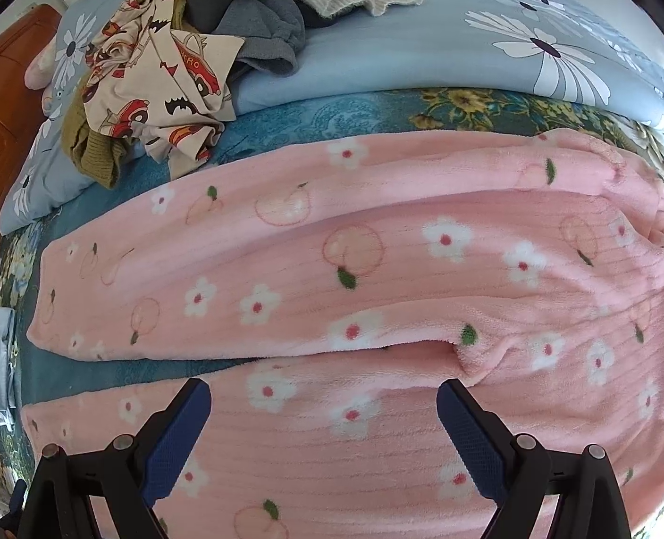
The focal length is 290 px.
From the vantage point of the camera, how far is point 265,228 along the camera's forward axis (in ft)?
0.661

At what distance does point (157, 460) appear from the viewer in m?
0.056

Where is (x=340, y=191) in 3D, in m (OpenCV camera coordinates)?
(0.006, -0.053, 0.193)

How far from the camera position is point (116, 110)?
23.1 centimetres

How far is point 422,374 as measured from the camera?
15.4cm

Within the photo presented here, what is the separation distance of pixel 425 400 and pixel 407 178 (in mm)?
145

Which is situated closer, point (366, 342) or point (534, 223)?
point (366, 342)

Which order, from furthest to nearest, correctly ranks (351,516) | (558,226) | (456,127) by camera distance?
(456,127), (558,226), (351,516)

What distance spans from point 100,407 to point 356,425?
0.822 ft

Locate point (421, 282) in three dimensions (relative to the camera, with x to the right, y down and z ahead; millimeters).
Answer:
(60, 8, 188)

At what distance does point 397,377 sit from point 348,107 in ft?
0.870

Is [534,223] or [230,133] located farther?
[230,133]

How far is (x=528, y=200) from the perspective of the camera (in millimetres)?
194

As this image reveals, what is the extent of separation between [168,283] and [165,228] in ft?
0.211

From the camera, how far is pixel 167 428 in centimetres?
6.7

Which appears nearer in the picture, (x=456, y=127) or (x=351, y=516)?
(x=351, y=516)

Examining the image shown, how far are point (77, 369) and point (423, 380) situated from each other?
0.375 meters

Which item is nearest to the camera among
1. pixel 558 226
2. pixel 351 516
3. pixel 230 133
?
pixel 351 516

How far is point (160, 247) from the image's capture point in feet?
0.721

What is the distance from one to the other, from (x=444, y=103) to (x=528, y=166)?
0.134m

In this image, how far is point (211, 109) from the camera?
25.6 cm

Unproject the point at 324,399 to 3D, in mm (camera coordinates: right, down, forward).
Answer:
(-4, 77, 161)

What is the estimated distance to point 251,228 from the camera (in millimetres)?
202
